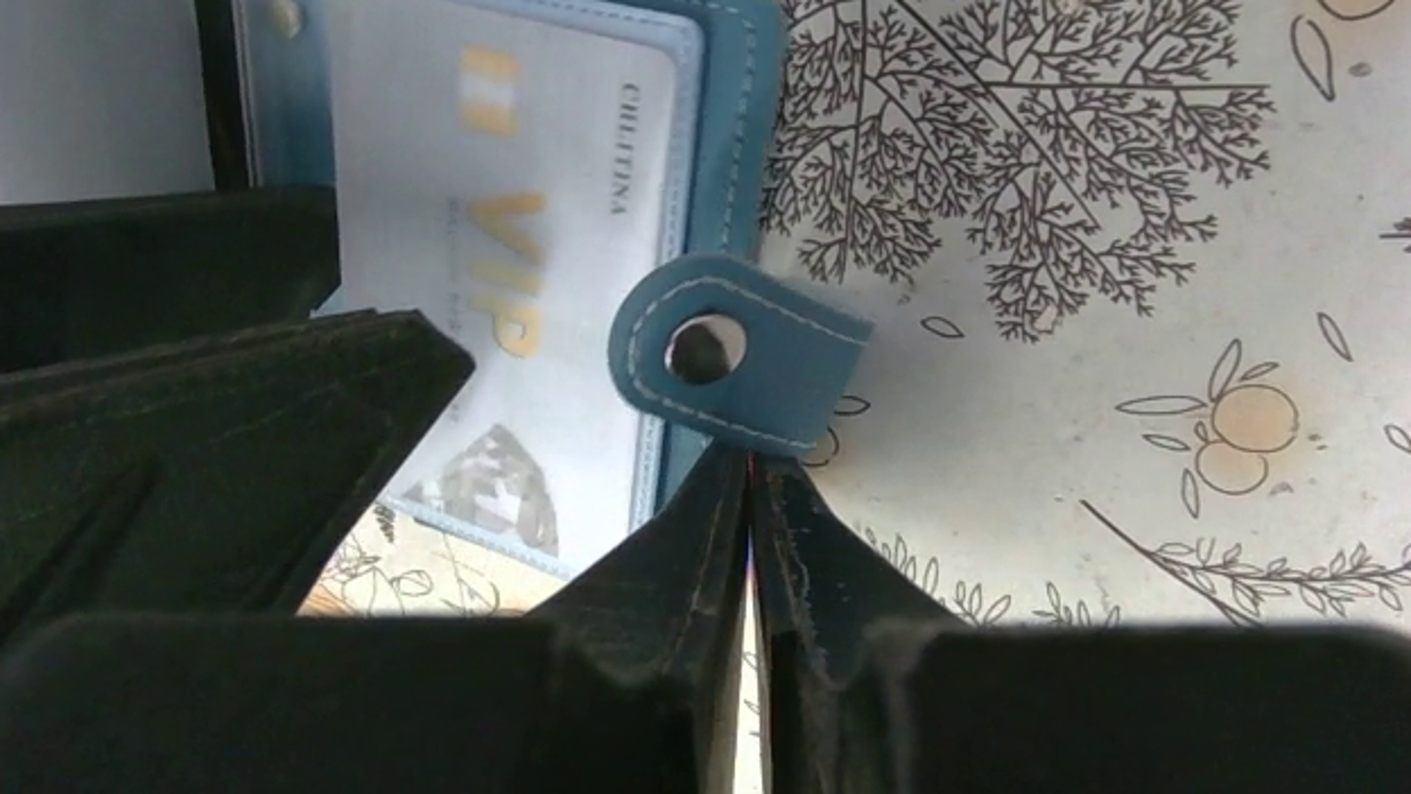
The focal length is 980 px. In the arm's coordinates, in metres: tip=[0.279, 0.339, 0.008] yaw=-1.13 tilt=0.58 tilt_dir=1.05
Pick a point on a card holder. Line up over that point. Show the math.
Card holder: pixel (202, 37)
Spot straight below the gripper: (754, 448)
Gap right in the image ≈ -0.091 m
Gap up in the image ≈ 0.060 m
Image right, in the arm's axes = (cos(yaw), sin(yaw)) = (cos(-1.13), sin(-1.13)) = (0.427, -0.904)
Image up, in the arm's axes = (-sin(yaw), cos(yaw)) = (0.904, 0.427)
Move = gap right · image right + gap up · image up = -0.091 · (0.427, -0.904) + 0.060 · (0.904, 0.427) = (0.015, 0.108) m
Goal = tip + move = (0.279, 0.339) + (0.015, 0.108) = (0.294, 0.447) m
Length of the move = √(0.015² + 0.108²) = 0.109 m
Lined up before the move (within 0.02 m)? 0.109 ≥ 0.02, so no
